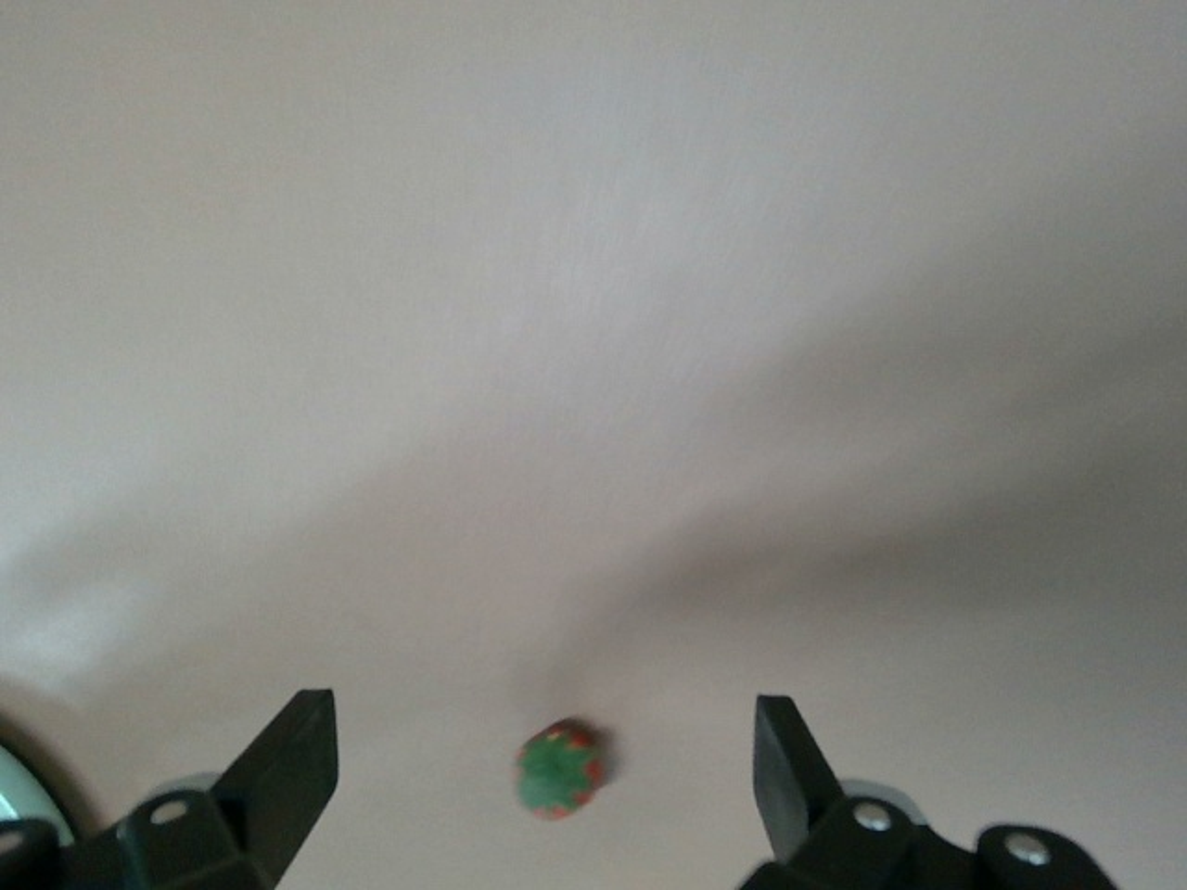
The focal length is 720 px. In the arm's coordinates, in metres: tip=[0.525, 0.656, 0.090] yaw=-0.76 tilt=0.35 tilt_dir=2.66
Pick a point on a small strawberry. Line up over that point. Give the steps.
Small strawberry: at (559, 766)
Going straight down, the gripper lands at: (650, 568)
Offset right in the picture ~ -0.033 m
Offset up in the picture ~ -0.080 m
Picture right, in the arm's axes = (cos(yaw), sin(yaw)) = (cos(-0.76), sin(-0.76)) = (0.725, -0.689)
Picture up, in the arm's axes = (-sin(yaw), cos(yaw)) = (0.689, 0.725)
Move = offset right * picture right + offset up * picture up = -0.033 * (0.725, -0.689) + (-0.080) * (0.689, 0.725) = (-0.079, -0.035) m
Target = tip + move = (0.525, 0.656) + (-0.079, -0.035) = (0.446, 0.621) m
Length of the move = sqrt((-0.079)**2 + (-0.035)**2) = 0.086 m
Already lined up (within 0.02 m)? 0.086 >= 0.02, so no
